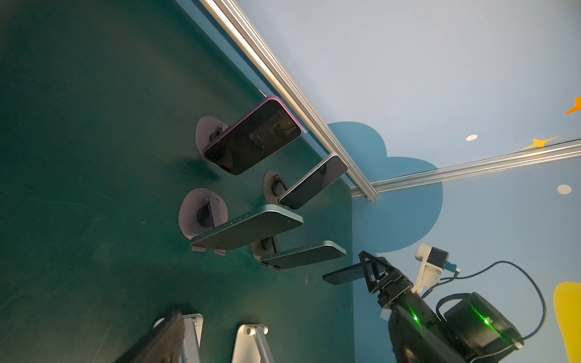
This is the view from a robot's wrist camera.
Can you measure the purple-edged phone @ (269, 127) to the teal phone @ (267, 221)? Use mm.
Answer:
125
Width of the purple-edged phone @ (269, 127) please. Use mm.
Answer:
68
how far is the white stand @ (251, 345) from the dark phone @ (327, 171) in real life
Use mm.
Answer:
317
